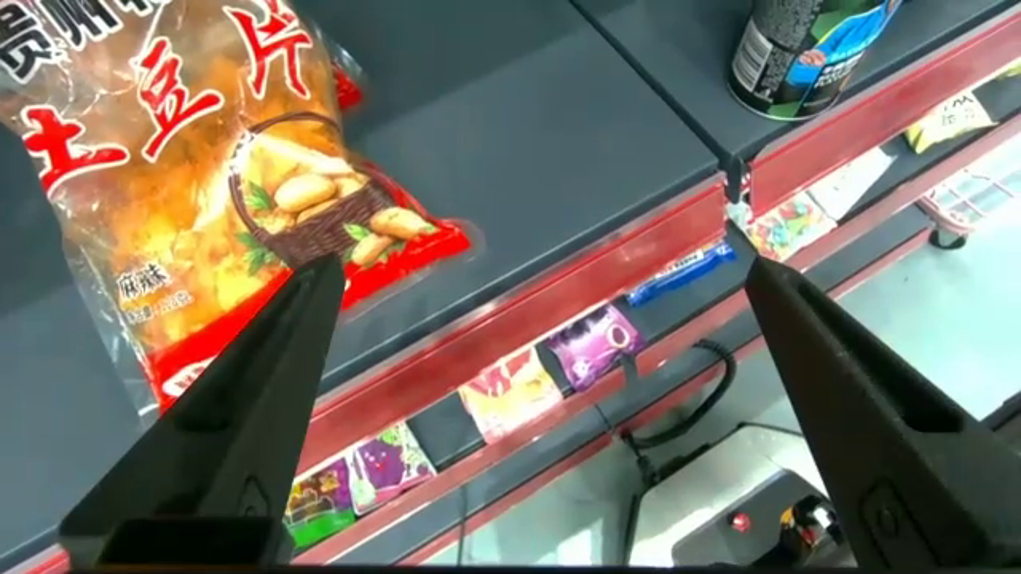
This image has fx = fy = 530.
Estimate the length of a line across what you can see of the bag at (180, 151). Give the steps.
Actual span ≈ 18.5 cm
Edge pixels: (57, 217), (352, 61)
Span in the image = √((352 − 57)² + (217 − 61)²) = 334 px
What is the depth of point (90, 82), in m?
0.233
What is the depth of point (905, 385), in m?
0.091
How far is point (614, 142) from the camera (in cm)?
31.3
